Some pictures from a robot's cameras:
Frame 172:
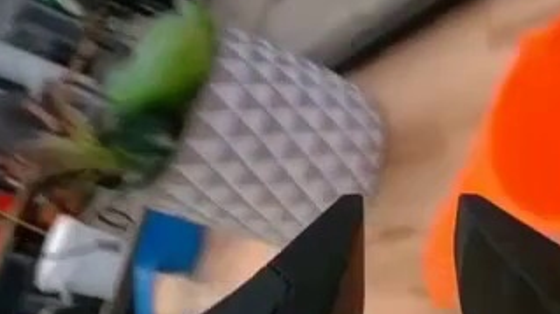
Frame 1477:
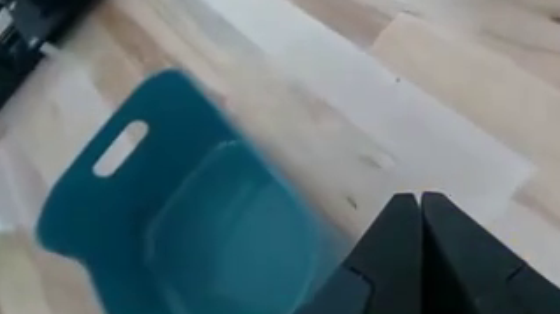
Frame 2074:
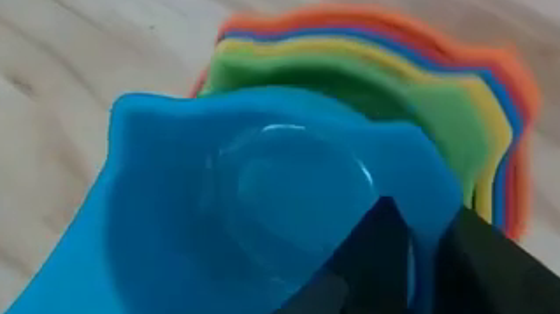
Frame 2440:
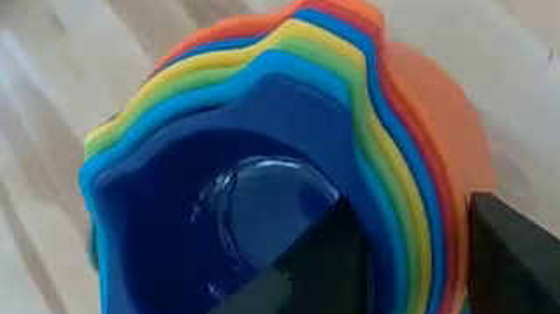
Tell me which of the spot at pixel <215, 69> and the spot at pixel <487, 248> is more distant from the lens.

The spot at pixel <215, 69>.

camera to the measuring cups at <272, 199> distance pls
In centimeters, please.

12.4 cm.

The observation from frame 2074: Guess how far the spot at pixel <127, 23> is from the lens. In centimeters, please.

20.2 cm.

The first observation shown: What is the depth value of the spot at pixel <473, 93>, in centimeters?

32.3 cm.

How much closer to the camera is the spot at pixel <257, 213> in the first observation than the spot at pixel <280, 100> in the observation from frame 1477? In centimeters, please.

5.9 cm.

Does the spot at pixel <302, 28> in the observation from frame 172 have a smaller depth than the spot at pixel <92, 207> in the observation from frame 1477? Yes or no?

No.

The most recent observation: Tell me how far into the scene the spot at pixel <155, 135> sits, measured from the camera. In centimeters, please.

11.2 cm.

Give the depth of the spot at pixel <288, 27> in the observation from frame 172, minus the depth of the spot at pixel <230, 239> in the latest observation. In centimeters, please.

322.2 cm.

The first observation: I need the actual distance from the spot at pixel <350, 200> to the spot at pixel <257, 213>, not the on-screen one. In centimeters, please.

26.6 cm.

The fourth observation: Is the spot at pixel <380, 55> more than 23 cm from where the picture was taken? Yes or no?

No.

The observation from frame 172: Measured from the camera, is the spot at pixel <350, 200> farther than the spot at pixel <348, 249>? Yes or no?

Yes.

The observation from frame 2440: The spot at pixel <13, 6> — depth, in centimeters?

52.4 cm.

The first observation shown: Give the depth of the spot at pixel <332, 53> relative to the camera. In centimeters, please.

47.8 cm.

